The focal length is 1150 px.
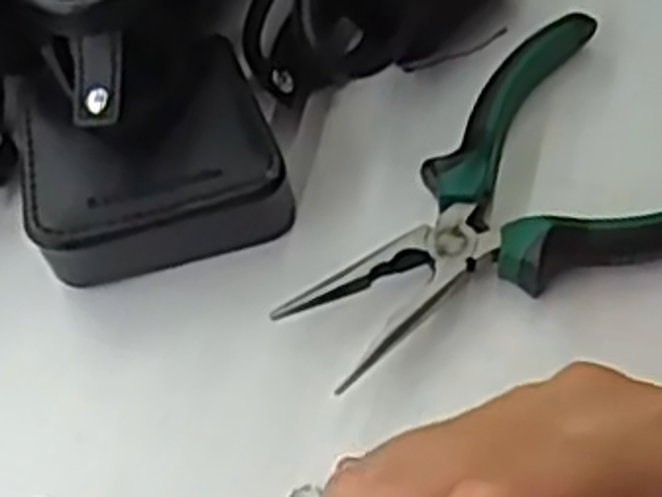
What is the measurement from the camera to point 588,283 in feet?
1.188

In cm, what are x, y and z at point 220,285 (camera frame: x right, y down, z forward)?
(-3.4, 1.2, 37.7)

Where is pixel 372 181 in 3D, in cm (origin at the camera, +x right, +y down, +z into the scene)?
(1.4, -2.2, 38.7)

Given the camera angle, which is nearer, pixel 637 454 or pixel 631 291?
pixel 637 454

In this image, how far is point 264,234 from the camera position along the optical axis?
0.382m

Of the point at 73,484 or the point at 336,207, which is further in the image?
the point at 336,207

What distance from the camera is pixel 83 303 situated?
373 mm

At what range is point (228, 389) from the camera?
0.359 m

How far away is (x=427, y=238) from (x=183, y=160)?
0.078 m

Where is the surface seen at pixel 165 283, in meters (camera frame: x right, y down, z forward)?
(-0.051, 0.011, 0.377)

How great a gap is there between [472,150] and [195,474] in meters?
0.130

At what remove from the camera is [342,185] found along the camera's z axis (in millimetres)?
389

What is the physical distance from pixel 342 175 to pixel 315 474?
0.341ft

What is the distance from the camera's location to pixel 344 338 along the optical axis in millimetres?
360

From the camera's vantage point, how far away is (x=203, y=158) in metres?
0.357

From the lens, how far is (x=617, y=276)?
1.191ft

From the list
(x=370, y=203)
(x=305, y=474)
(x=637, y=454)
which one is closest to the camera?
(x=637, y=454)

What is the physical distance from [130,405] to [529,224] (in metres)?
0.132

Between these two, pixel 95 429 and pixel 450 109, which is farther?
pixel 450 109

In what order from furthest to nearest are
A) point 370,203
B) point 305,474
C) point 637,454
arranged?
1. point 370,203
2. point 305,474
3. point 637,454

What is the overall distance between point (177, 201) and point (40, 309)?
0.059 m

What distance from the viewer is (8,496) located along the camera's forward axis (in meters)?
0.345
